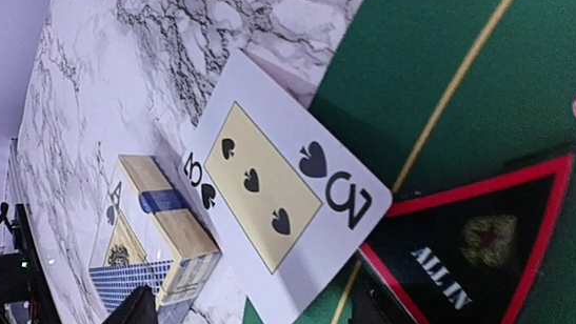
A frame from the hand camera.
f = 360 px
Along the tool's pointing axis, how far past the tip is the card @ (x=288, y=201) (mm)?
Roughly 24 mm
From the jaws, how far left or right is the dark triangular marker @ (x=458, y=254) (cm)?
4.6 cm to the right
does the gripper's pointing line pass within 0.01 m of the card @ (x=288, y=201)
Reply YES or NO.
NO
